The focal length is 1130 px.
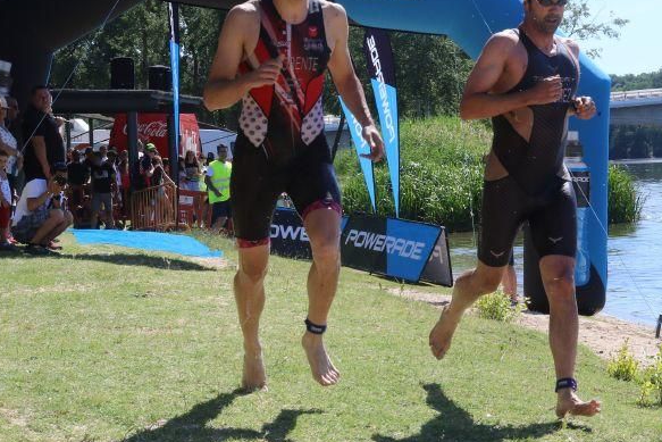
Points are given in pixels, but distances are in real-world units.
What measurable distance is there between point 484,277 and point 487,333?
3389mm

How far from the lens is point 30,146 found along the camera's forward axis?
13061mm

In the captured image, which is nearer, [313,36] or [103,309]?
[313,36]

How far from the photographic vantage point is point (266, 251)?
5678 mm

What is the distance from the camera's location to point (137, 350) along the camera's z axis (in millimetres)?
6873

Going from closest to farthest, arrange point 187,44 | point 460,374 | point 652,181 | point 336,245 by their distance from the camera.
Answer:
1. point 336,245
2. point 460,374
3. point 187,44
4. point 652,181

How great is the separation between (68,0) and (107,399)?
7.99 m

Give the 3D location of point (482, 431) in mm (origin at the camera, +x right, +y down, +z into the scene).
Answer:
(745, 1038, 5608)

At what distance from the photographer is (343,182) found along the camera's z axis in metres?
34.7

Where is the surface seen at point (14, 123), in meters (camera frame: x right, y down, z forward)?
(-3.77, -1.16, 13.25)

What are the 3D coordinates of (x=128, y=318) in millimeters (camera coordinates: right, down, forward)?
(-1461, 706, 8084)

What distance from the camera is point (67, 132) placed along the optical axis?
36.2 meters

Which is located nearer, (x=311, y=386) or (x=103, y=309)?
(x=311, y=386)

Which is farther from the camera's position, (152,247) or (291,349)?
(152,247)

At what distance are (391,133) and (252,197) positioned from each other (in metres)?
10.9

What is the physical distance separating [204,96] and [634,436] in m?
2.71

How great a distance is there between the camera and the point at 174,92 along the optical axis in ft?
65.0

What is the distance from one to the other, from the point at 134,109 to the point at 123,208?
2402 millimetres

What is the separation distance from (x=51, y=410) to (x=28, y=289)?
4.43 metres

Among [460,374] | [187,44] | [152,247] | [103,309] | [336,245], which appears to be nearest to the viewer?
[336,245]

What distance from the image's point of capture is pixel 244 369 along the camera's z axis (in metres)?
5.99

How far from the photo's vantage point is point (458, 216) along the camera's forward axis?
99.2 ft

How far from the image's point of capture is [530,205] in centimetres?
604
